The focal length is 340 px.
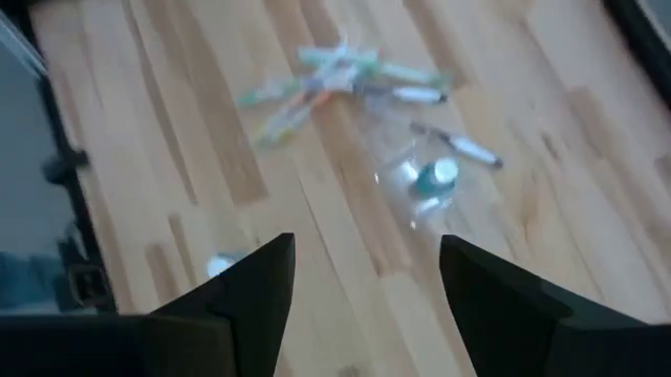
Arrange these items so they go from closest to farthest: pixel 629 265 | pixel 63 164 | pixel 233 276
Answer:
pixel 233 276 → pixel 629 265 → pixel 63 164

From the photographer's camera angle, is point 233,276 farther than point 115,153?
No

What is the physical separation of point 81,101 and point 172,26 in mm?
165

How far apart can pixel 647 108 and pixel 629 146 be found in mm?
53

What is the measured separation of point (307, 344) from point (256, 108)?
30.4cm

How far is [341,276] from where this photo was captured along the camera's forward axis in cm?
41.2

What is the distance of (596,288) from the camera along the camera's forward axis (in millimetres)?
389

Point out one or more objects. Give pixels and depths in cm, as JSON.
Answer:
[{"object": "brushes", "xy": [336, 73], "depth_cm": 43.0}]

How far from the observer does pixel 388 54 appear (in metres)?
0.45

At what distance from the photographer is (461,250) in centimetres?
9.0

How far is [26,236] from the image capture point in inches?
17.63

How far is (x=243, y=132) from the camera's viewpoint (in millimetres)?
447

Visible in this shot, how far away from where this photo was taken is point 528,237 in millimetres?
402

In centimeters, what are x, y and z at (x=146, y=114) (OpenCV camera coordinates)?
(-25.8, -10.3, 46.2)

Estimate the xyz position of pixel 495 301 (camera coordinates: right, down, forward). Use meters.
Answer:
(0.035, 0.025, 0.075)

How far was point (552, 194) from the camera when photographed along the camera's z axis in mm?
407

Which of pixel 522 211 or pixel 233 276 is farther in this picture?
pixel 522 211

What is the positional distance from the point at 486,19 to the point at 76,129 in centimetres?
57.6
